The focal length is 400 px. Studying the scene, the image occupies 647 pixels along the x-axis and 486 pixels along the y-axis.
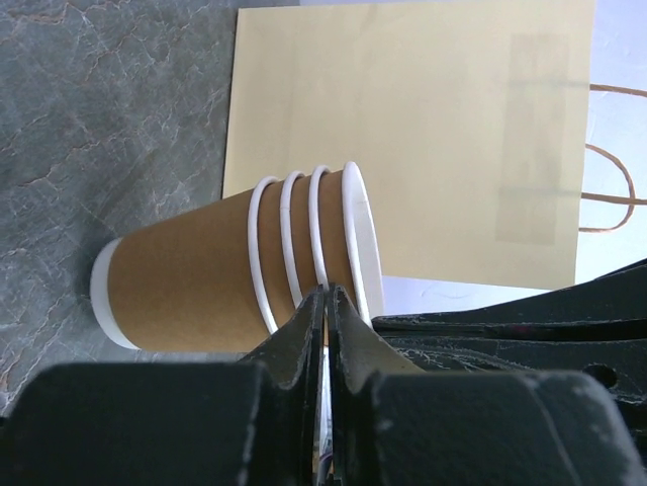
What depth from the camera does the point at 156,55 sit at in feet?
0.770

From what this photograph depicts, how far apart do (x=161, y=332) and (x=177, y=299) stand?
26 millimetres

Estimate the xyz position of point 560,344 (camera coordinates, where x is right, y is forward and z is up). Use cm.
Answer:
(7.8, 13.3, -3.4)

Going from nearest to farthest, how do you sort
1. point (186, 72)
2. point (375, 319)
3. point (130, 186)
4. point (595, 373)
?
point (595, 373), point (375, 319), point (130, 186), point (186, 72)

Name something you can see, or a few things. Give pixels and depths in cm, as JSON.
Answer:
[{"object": "paper bag", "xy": [404, 133], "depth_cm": 30.0}]

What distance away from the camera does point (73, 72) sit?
0.180m

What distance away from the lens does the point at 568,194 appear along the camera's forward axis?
279 mm

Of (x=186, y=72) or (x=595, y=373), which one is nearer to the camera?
(x=595, y=373)

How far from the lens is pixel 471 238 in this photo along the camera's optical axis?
0.953 ft

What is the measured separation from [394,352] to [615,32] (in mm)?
567

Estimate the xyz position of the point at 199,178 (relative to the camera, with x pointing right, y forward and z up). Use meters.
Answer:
(-0.096, 0.294, 0.049)

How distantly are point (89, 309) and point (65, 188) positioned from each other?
0.204 feet

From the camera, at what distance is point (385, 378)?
34 mm

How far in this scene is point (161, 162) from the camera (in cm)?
24.9

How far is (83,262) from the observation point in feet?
0.641

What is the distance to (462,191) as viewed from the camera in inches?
11.49

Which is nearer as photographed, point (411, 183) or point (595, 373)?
point (595, 373)

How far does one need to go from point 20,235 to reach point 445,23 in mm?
299
